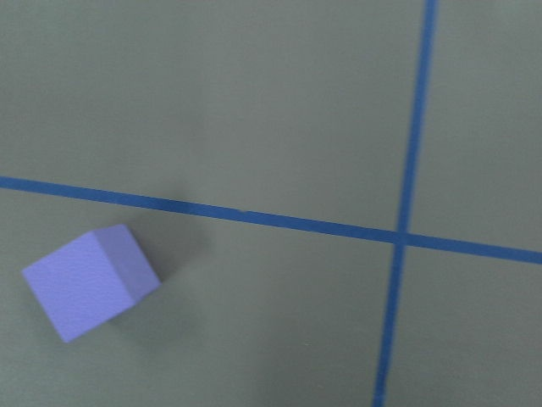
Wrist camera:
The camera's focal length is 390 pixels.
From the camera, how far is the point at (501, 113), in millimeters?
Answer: 314 millimeters.
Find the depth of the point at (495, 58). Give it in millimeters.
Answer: 311 millimeters.
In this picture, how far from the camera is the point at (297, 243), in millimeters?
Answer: 328 millimeters.
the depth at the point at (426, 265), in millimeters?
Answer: 325 millimeters.
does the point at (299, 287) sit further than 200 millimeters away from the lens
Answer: Yes.
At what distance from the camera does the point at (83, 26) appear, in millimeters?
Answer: 324 millimeters.
